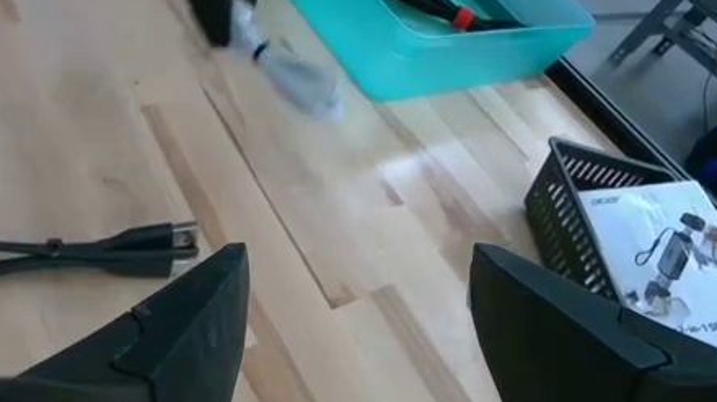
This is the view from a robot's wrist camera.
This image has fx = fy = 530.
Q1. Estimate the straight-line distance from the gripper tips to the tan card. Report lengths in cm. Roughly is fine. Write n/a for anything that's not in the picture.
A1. n/a

